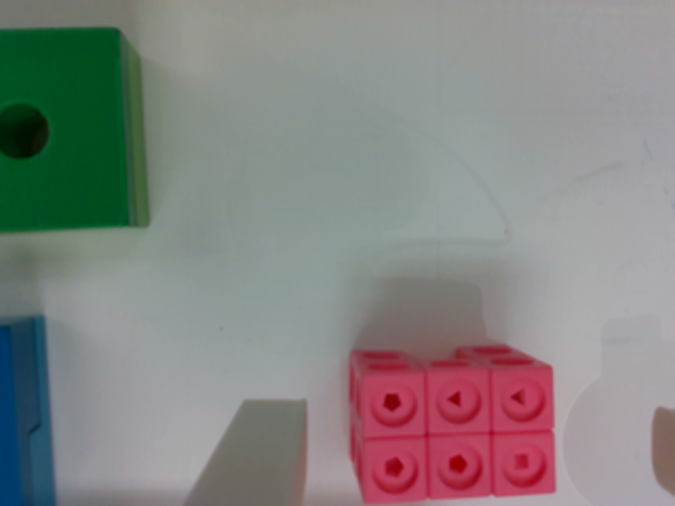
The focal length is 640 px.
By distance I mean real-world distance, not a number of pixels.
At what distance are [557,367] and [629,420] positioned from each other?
0.034 metres

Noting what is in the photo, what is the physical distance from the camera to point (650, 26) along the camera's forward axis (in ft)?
0.780

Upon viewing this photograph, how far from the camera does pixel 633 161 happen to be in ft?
0.783

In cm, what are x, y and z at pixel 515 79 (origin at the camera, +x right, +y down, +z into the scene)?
(6.4, -6.2, 23.4)

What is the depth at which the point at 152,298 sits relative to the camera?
0.741 ft

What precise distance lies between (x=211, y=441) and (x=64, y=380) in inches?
2.16

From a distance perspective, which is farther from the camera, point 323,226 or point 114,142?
point 323,226

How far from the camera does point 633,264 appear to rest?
0.240 m

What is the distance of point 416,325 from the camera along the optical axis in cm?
23.4

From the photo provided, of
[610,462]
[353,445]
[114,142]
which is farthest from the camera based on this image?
[610,462]

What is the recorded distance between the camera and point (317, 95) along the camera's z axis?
229mm

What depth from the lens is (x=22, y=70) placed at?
19.3 centimetres

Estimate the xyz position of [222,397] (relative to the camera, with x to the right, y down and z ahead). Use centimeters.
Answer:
(-4.1, 5.2, 22.9)

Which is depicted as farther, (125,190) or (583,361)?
(583,361)

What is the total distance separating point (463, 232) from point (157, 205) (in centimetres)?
10.9

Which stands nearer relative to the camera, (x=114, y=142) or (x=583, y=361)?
(x=114, y=142)

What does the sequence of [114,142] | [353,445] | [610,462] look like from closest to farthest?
[114,142] → [353,445] → [610,462]

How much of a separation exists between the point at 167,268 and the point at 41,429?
66mm

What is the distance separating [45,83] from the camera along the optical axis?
0.194 metres

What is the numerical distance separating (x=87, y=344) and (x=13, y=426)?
0.036 meters

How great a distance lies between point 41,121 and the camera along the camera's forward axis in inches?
8.15

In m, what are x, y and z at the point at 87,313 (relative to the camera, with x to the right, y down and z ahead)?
(-0.087, 0.021, 0.224)

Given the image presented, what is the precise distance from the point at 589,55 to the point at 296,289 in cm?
13.6
